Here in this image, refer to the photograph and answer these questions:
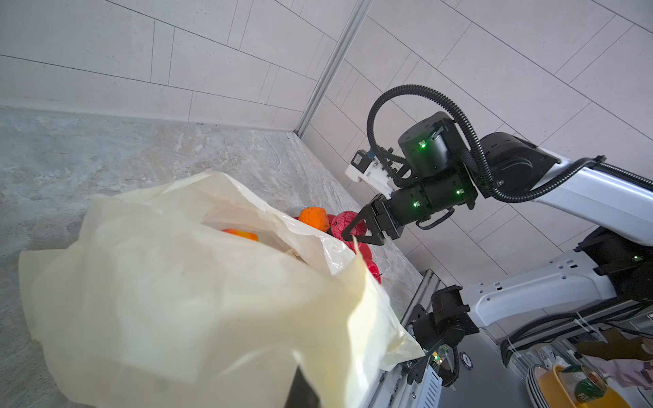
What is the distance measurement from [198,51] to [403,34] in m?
0.608

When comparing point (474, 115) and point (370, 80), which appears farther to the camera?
point (370, 80)

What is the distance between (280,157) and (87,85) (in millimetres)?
444

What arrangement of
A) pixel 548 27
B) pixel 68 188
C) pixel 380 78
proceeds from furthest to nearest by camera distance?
pixel 380 78
pixel 548 27
pixel 68 188

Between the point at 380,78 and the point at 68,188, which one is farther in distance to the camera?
the point at 380,78

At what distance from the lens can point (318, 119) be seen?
0.964 metres

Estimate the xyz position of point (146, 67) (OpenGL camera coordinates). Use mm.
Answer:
(-373, 301, -498)

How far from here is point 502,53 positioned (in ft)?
1.959

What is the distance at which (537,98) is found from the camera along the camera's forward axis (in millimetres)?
573

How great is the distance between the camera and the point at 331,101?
3.000 ft

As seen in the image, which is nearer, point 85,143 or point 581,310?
point 85,143

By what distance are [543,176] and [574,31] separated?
51.8cm

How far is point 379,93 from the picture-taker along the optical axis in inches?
31.45

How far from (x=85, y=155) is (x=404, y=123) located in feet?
2.680

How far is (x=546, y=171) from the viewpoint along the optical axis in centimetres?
27.9

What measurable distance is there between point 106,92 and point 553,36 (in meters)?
1.015

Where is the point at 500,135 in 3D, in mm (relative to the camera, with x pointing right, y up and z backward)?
(256, 102, -318)

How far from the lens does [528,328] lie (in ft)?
2.194

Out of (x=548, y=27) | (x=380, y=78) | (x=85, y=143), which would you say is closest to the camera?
(x=85, y=143)

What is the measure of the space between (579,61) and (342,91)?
0.626 meters

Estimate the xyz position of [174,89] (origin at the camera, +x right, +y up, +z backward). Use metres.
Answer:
(-0.352, 0.290, -0.564)

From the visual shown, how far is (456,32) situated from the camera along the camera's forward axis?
25.30 inches

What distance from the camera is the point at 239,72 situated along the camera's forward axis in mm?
646
